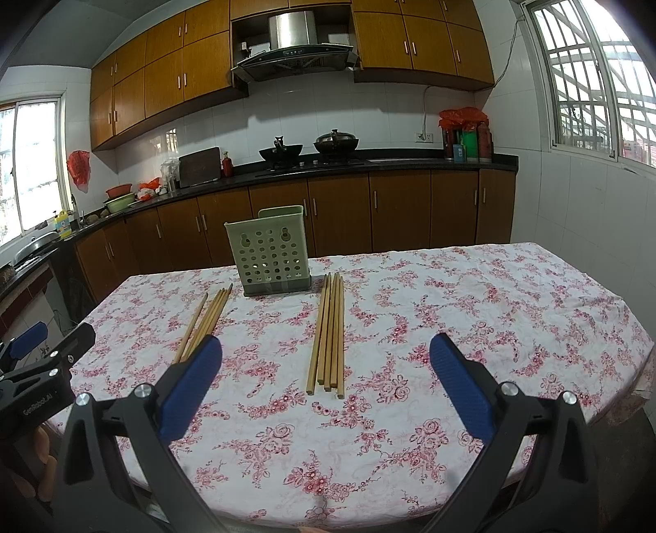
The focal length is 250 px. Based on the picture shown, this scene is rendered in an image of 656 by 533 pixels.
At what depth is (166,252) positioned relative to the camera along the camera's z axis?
1.684 m

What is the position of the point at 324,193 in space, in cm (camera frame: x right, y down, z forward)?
(-1.1, -46.3, 153.2)

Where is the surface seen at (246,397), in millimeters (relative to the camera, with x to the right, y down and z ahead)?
(-91, 149, 251)

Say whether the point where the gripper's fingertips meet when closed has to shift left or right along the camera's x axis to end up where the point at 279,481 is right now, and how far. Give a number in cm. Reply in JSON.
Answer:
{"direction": "left", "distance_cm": 4.2}

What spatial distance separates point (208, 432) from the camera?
0.204 meters

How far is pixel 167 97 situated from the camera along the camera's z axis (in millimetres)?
1343

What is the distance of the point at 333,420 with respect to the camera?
0.221 meters

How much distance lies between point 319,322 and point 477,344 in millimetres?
228

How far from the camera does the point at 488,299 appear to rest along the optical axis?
366 millimetres

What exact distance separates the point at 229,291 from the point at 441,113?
2221 mm

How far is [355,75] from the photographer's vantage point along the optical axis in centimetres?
157.7

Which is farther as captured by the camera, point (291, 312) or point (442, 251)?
point (442, 251)

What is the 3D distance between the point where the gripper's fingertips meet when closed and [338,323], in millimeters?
235

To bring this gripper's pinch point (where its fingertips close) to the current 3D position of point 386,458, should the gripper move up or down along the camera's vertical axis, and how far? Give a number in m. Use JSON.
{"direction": "down", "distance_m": 0.136}

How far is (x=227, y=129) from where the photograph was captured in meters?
1.832

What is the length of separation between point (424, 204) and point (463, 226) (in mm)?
358

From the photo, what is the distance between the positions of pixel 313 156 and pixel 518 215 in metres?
1.701

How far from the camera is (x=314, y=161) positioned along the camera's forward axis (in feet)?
5.279

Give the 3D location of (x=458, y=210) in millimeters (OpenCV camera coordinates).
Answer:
(929, -396, 1565)

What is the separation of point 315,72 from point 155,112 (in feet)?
4.485

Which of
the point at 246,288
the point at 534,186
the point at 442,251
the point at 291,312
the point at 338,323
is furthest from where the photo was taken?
the point at 534,186

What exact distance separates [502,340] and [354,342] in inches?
8.38

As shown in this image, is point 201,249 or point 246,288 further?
point 201,249

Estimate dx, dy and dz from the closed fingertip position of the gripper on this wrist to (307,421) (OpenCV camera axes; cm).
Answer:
(-2.0, 12.0, 9.2)

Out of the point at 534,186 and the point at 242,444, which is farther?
the point at 534,186

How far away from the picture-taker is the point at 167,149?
186.6cm

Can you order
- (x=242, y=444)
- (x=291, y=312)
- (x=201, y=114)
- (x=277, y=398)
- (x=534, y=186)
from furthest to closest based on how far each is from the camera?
(x=201, y=114) > (x=534, y=186) > (x=291, y=312) > (x=277, y=398) > (x=242, y=444)
